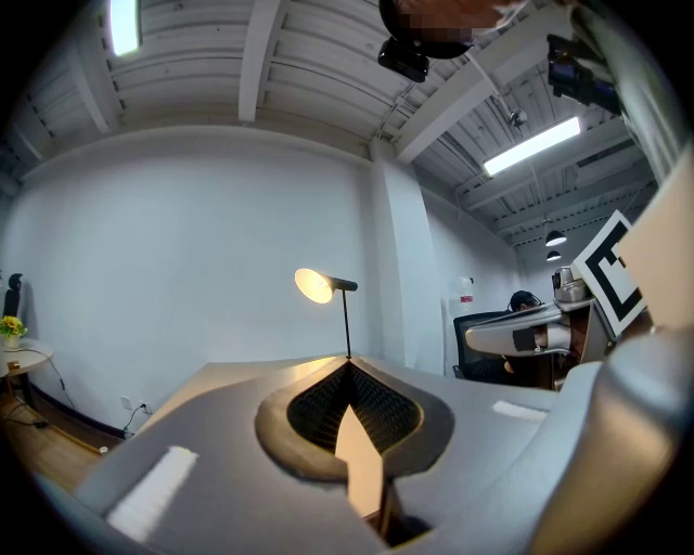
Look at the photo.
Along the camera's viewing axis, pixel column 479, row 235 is 2.795m out.
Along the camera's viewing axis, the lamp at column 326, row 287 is 0.522m out.
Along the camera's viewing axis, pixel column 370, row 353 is 1.303m out.
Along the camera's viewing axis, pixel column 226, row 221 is 0.963m out.
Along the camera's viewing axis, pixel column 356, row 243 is 1.408m out.
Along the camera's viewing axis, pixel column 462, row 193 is 2.536m out.
